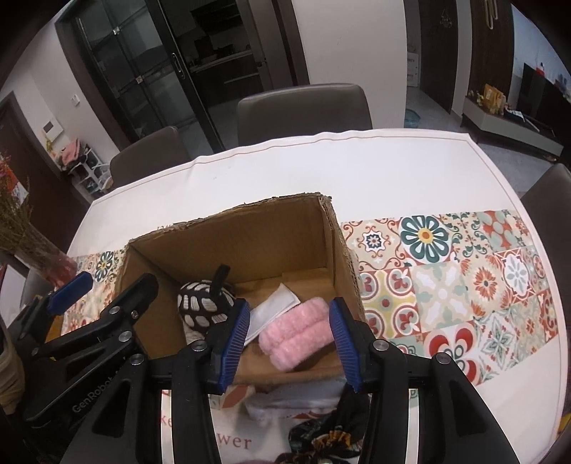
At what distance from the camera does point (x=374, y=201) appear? About 36.7 cm from the camera.
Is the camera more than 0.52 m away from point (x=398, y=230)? nope
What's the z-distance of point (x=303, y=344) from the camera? Point (x=303, y=344) sits about 20.8 cm away.
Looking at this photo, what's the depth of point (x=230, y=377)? Its depth is about 7.5 cm.
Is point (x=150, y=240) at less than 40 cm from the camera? yep
